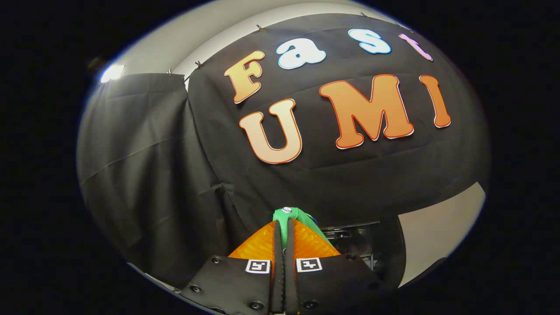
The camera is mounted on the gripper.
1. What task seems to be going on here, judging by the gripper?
Gripping something green
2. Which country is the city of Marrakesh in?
Marrakesh is in Morocco.
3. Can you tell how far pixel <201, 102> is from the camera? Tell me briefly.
It's 749 mm away.
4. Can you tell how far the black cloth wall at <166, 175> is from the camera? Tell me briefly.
555 mm or so.
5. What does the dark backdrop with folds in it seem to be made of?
It seems to be made of black fabric.
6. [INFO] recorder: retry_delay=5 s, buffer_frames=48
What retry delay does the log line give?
The retry delay is 5 s.
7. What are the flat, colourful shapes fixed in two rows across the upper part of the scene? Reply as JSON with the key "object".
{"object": "letters"}
